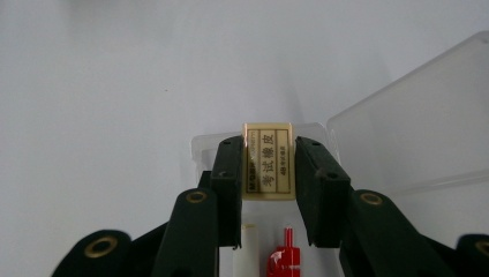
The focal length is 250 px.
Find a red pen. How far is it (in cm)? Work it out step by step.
Position in the image: (284, 260)
Opposite edges: (273, 251), (299, 251)
Span in the image = 299 − 273 = 26 px
Actual span ≈ 1.2 cm
Depth = focal length × actual span / span in the image = 250 × 1.2 / 26 = 11.5 cm
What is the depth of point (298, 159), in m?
0.093
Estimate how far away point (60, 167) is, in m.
0.148
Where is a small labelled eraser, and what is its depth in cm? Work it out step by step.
Position in the image: (269, 172)
Opposite edges: (268, 124), (268, 199)
Span in the image = 199 − 124 = 75 px
Actual span ≈ 2.9 cm
Depth = focal length × actual span / span in the image = 250 × 2.9 / 75 = 9.7 cm
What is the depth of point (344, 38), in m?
0.179
